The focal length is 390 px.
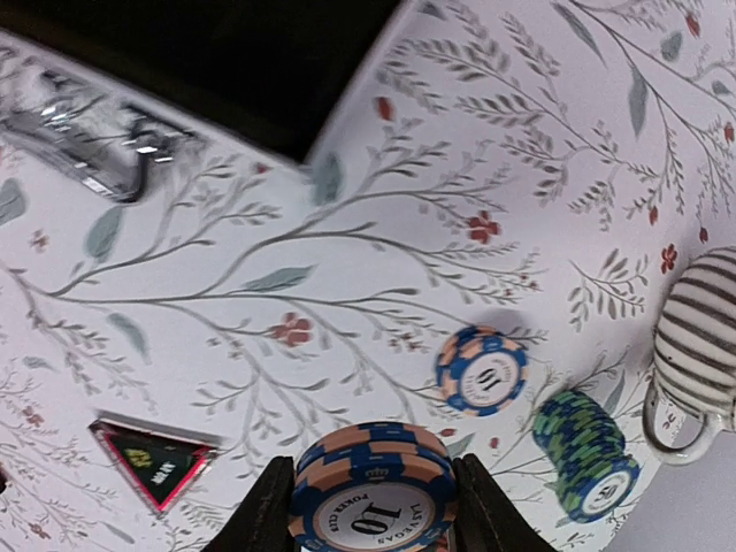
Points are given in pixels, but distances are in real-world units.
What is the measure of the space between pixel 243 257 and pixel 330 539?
107mm

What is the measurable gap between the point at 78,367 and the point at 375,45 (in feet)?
0.610

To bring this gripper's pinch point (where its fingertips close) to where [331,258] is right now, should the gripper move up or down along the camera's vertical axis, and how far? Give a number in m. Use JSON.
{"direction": "up", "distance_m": 0.058}

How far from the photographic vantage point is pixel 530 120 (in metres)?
0.151

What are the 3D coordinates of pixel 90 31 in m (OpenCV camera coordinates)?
(-0.093, -0.080, 0.090)

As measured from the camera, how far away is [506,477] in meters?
0.200

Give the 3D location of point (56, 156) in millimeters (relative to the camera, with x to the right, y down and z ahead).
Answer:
(-132, -49, 124)

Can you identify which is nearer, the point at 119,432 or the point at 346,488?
the point at 346,488

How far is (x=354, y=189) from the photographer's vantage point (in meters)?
0.148

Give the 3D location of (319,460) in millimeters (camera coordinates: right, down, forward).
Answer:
(-11, 39, 75)

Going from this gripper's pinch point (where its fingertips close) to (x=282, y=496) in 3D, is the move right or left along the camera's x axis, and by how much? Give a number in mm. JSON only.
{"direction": "left", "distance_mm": 21}

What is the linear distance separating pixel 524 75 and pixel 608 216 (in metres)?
0.080

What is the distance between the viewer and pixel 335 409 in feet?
0.560

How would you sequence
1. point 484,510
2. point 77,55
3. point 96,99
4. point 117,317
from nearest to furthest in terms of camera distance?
point 484,510 < point 77,55 < point 96,99 < point 117,317

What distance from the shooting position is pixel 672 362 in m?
0.159

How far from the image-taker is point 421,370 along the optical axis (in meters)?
0.172

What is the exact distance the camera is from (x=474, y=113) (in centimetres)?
14.7

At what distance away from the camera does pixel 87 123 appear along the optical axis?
0.122 metres

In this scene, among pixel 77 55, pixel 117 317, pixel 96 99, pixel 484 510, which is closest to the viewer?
pixel 484 510

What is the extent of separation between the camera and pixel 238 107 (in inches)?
4.07

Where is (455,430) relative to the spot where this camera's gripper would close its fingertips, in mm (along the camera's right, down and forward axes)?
(42, 27, 91)

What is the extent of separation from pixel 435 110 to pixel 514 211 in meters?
0.054

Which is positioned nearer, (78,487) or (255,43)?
(255,43)

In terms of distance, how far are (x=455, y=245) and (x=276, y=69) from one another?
98mm

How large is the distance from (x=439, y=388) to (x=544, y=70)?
15.1 cm

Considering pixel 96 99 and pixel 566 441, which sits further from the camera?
pixel 566 441

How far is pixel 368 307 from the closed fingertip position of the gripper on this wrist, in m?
0.078
